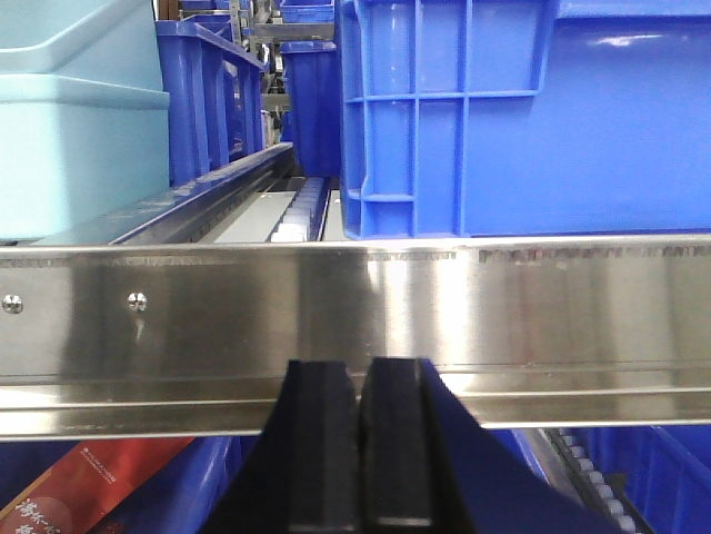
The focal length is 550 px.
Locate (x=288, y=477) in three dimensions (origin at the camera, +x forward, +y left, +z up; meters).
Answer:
(0.079, 0.009, -0.033)

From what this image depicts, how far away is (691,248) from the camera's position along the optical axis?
25.6 cm

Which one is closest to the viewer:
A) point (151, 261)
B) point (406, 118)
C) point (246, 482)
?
point (246, 482)

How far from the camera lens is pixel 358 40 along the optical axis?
11.90 inches

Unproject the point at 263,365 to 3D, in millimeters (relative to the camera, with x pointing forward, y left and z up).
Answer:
(258, 43, -55)

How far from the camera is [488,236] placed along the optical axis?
0.312 m

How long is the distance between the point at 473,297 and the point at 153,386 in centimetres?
15.5

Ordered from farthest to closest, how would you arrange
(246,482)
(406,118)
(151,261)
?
(406,118)
(151,261)
(246,482)

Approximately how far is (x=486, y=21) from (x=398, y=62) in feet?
0.159

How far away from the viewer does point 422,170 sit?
1.005 ft

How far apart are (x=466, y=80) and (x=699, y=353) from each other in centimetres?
17.5

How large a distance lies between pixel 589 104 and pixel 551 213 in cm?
6.1

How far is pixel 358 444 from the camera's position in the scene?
3.51 inches

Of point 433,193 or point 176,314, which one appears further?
point 433,193

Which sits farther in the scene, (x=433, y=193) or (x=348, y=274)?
(x=433, y=193)

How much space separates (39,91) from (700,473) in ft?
2.459

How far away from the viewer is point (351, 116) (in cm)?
32.7

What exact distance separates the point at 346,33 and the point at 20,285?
216mm

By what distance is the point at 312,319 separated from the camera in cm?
25.6

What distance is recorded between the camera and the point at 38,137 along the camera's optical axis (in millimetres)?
335

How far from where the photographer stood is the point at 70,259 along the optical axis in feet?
0.807

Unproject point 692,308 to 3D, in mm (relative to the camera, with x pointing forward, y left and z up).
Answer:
(262, -159, -28)
